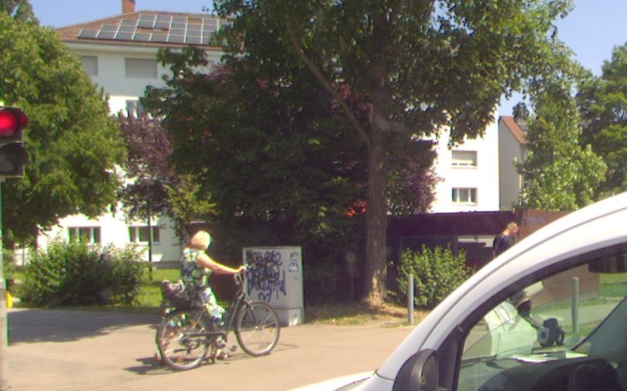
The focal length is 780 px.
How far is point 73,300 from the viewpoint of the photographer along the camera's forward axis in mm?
21108

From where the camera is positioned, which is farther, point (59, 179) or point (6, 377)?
point (59, 179)

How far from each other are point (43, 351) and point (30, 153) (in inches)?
149

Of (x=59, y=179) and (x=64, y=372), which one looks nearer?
(x=64, y=372)

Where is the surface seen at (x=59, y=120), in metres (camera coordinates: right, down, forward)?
(-9.37, -2.67, 32.62)

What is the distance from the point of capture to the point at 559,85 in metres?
17.0

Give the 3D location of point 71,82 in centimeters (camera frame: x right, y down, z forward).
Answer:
(-875, -399, 3208)

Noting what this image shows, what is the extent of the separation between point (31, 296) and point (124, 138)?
11710 millimetres

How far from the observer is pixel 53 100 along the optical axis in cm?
3281

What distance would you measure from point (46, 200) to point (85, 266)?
10714 mm

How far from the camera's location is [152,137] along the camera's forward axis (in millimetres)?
38998

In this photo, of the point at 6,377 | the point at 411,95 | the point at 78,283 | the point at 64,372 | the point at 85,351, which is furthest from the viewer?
the point at 78,283

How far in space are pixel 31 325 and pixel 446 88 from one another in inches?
355

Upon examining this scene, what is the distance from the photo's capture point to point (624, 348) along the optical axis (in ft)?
10.3

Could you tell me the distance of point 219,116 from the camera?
1702 centimetres

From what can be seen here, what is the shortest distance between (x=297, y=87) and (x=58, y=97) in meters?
15.6

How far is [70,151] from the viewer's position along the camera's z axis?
31620mm

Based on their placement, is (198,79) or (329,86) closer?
(329,86)

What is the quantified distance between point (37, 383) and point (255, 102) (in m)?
8.81

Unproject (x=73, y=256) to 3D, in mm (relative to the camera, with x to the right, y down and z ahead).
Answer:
(-5831, 1510, 21081)

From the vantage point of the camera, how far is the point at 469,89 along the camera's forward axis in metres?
14.7

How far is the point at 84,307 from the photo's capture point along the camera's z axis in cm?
2001

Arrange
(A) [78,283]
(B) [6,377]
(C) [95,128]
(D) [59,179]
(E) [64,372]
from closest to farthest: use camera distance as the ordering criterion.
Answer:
1. (B) [6,377]
2. (E) [64,372]
3. (A) [78,283]
4. (D) [59,179]
5. (C) [95,128]
